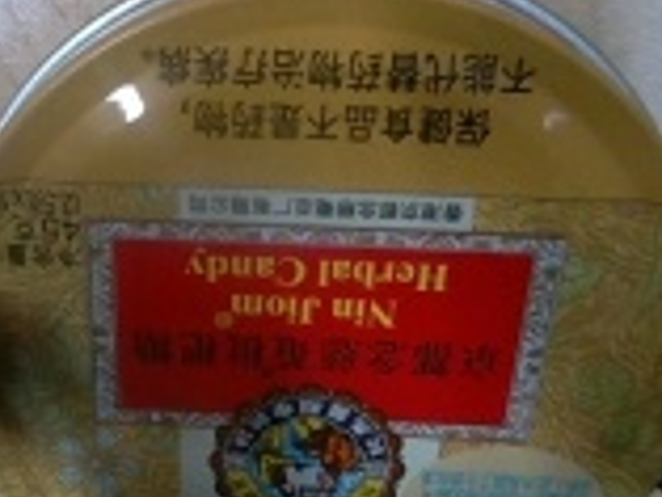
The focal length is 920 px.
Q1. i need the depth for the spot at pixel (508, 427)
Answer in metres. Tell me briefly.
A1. Around 0.079 m.

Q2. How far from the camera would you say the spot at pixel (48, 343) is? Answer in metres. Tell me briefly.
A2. 0.074 m.

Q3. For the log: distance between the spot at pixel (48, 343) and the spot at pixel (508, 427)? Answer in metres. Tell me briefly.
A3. Around 0.039 m, point to point.

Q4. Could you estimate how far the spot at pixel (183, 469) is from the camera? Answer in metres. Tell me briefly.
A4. Depth: 0.079 m.

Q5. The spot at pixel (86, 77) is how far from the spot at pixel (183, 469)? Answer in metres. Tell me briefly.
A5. Straight line: 0.035 m.

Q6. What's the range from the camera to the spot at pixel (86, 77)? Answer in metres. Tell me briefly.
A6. Estimated at 0.065 m.

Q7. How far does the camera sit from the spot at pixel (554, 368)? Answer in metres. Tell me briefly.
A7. Close to 0.077 m.

